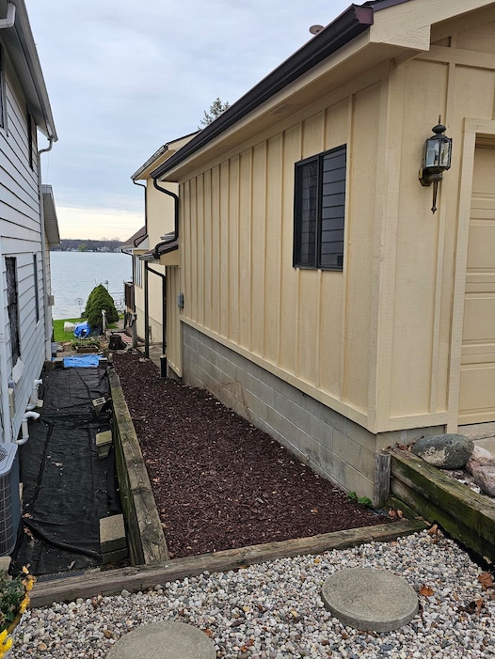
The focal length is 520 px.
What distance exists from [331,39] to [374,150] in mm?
828

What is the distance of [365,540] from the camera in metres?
3.48

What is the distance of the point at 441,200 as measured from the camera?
3.91 meters

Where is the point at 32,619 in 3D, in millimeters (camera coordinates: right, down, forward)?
(-1133, 1533, 2734)

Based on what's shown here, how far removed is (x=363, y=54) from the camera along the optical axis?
3.57m

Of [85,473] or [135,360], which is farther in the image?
[135,360]

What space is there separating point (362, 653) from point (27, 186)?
8.48m

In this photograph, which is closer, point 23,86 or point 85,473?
point 85,473

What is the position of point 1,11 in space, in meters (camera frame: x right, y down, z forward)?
(-2.45, -3.17, 5.19)

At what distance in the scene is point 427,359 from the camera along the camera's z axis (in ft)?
13.3

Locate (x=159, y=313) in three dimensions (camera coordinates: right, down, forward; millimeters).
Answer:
(-2972, -542, 17527)

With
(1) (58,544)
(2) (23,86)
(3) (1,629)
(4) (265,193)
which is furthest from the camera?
(2) (23,86)

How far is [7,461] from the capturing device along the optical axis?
435cm

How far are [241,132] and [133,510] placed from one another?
14.9 feet

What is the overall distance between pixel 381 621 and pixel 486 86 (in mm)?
3803

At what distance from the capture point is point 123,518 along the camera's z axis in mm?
5248

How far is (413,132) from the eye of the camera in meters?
3.78

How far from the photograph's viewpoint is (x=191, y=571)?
3.16m

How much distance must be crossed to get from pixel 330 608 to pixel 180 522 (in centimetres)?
173

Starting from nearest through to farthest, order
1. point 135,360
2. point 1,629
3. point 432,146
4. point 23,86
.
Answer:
point 1,629, point 432,146, point 23,86, point 135,360

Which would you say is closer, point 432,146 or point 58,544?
point 432,146

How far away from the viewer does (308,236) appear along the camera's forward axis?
17.0ft

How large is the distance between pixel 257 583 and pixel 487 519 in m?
1.41
